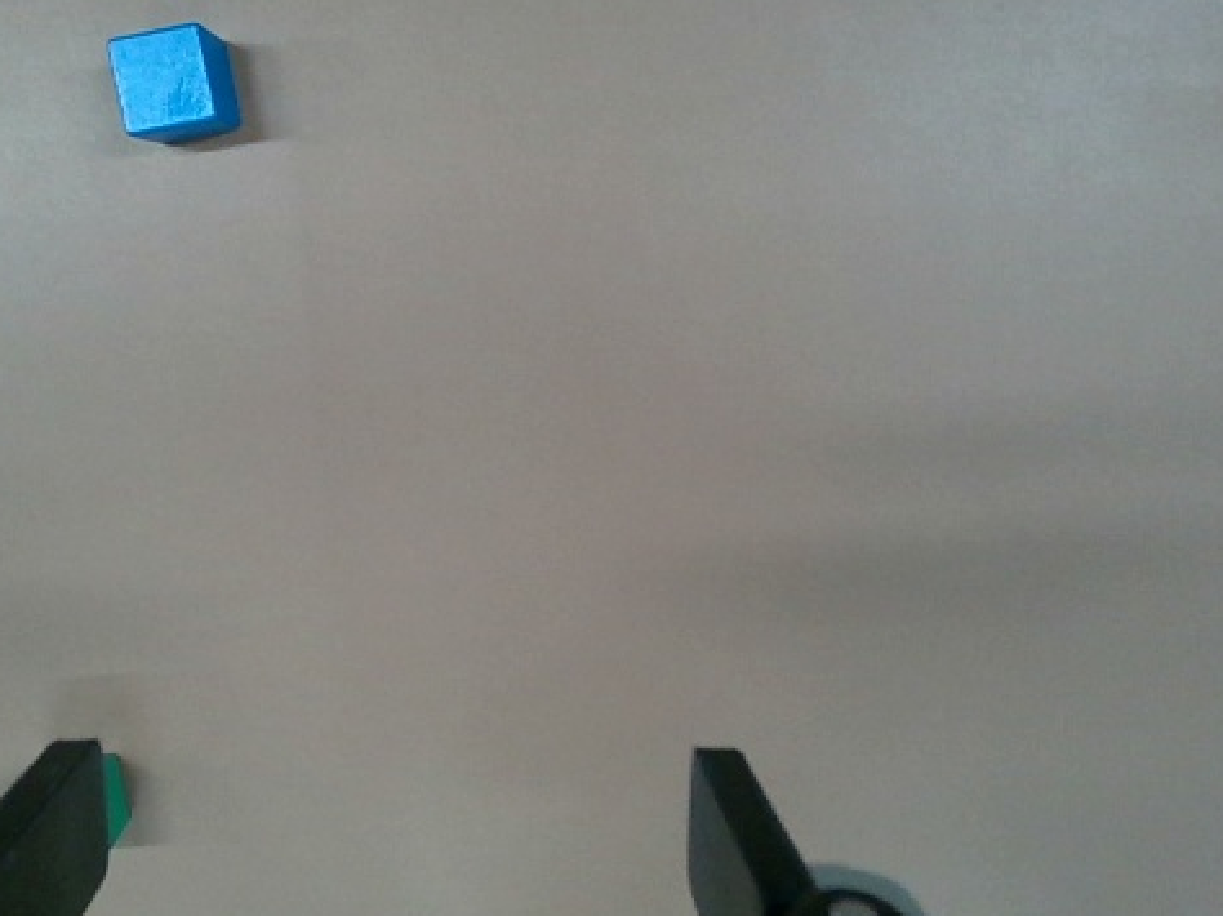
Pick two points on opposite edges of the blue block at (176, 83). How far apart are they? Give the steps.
Physical span ~ 5.9 cm
Edge pixels: (120, 95), (231, 73)
Apparent span = sqrt((231 - 120)**2 + (95 - 73)**2) = 113 px
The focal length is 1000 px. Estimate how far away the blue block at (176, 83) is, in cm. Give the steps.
Depth = focal length * physical span / apparent span = 1000 * 5.9 / 113 = 52.2 cm
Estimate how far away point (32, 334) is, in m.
0.581
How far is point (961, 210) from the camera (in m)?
0.550
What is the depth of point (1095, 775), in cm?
61.0
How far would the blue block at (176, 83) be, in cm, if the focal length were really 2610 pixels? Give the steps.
Depth = focal length * physical span / apparent span = 2610 * 5.9 / 113 = 136.3 cm
